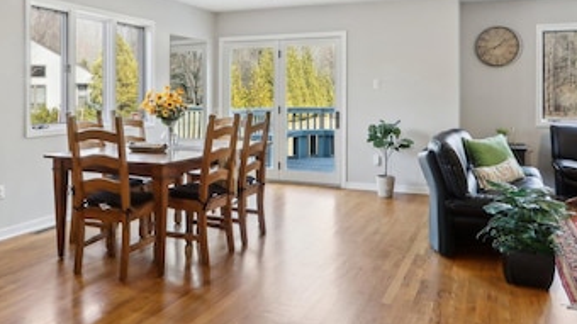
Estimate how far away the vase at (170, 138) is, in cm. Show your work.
Edge pixels: (166, 117), (171, 154)
Physical size ≈ 28.9 cm
Size in pixels = √((171 - 166)² + (154 - 117)²) = 37 px
Focal length ≈ 520 px
Depth = focal length · physical size / size in pixels = 520 · 28.9 / 37 = 406.2 cm
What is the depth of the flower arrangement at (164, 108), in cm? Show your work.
Edge pixels: (141, 106), (186, 106)
Physical size ≈ 34.1 cm
Size in pixels = 186 - 141 = 45 px
Depth = focal length · physical size / size in pixels = 520 · 34.1 / 45 = 394.0 cm
